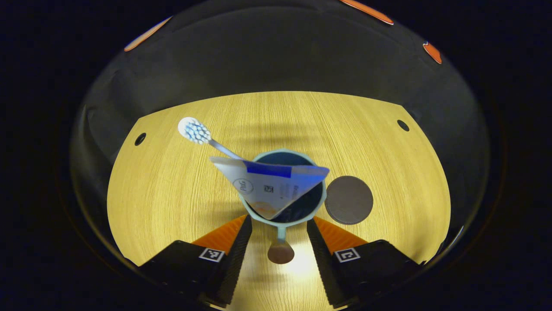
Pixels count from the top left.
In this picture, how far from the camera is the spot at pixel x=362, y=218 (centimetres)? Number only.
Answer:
19.1
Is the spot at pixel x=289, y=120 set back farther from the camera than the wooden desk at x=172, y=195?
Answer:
yes
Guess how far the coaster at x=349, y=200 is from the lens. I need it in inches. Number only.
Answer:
8.4
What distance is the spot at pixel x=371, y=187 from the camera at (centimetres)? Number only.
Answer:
22.6
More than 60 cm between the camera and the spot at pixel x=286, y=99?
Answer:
no
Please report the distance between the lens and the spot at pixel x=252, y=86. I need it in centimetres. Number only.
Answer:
37.7
